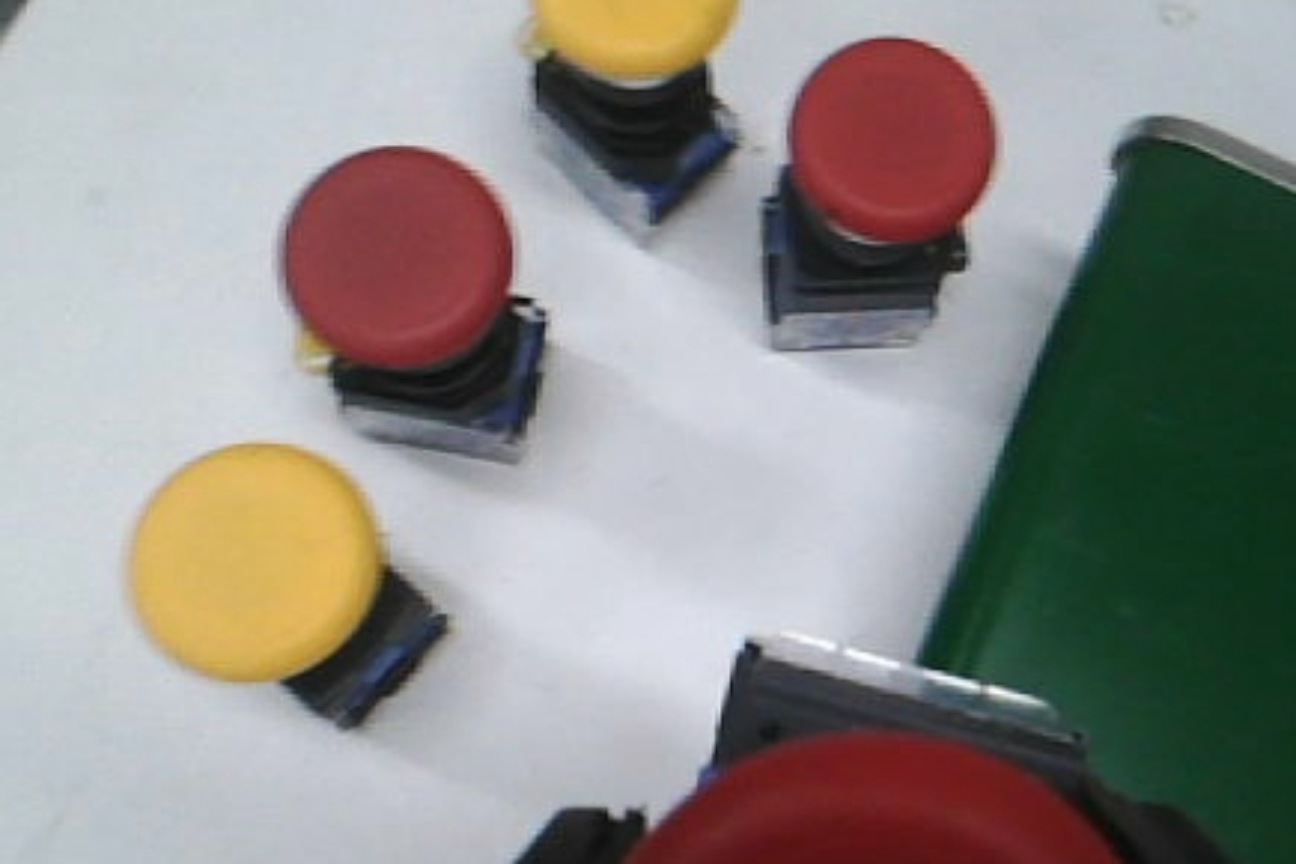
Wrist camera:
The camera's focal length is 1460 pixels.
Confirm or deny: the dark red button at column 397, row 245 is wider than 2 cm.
yes

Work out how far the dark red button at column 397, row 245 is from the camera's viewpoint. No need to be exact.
24 cm

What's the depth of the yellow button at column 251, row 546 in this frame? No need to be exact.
23 cm

